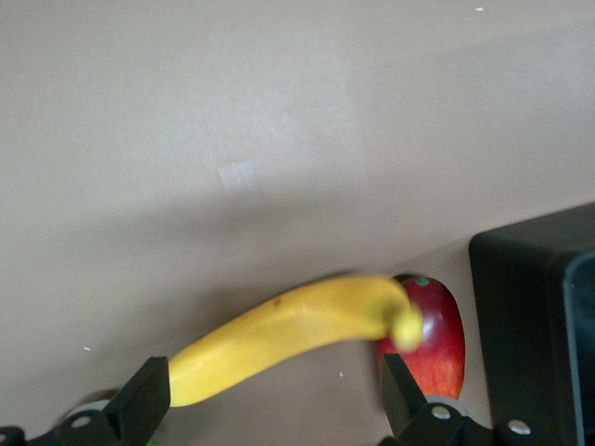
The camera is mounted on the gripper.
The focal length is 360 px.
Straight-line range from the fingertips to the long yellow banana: 82 mm.
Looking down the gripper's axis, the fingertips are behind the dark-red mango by 74 mm.
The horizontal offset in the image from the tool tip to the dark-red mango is 99 mm right.
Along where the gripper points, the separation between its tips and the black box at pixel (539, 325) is 58 mm.
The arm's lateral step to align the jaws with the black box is 159 mm right.
